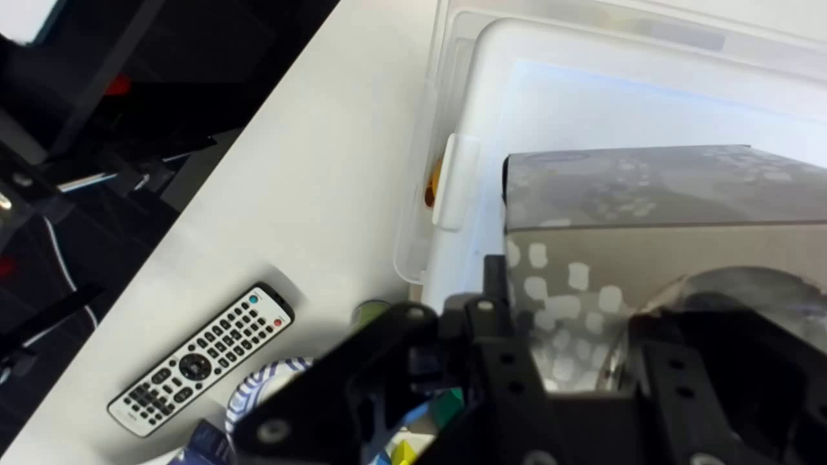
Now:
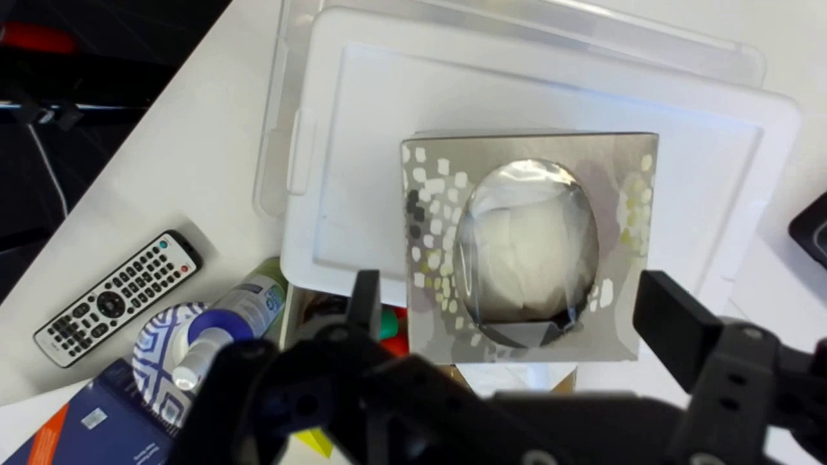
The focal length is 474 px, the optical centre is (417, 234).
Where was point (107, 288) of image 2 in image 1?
[190, 350]
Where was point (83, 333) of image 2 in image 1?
[164, 399]
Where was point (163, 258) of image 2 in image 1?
[253, 313]
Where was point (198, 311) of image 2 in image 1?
[298, 367]
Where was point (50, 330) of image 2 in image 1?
[126, 400]
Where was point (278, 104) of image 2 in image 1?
[373, 138]
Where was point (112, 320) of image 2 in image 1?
[197, 383]
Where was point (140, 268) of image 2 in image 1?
[228, 326]
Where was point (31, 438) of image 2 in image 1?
out of view
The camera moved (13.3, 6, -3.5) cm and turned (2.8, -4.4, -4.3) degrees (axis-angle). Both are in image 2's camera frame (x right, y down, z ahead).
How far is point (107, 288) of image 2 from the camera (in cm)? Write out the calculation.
Same point in image 1: (190, 350)
Lens distortion: small
With the camera's turn undone = (190, 350) rotated by (-2.8, 4.4, 4.3) degrees = (222, 355)
Shift in x = 222 - 107 = 115 px
Pixels from centre = 222 - 417 = -195 px
Depth = (focal length · move right - pixels from centre · move ahead) / shift = (474 · 13.3 - (-195) · (-3.5)) / 115 = (6304.2 - 682.5) / 115 = 5621.7 / 115 = 48.9 cm
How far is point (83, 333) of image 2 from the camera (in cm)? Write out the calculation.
Same point in image 1: (164, 399)
Lens distortion: small
With the camera's turn undone = (164, 399) rotated by (-2.8, 4.4, 4.3) degrees = (193, 401)
Shift in x = 193 - 83 = 110 px
Pixels from centre = 193 - 417 = -224 px
Depth = (focal length · move right - pixels from centre · move ahead) / shift = (474 · 13.3 - (-224) · (-3.5)) / 110 = (6304.2 - 784) / 110 = 5520.2 / 110 = 50.2 cm
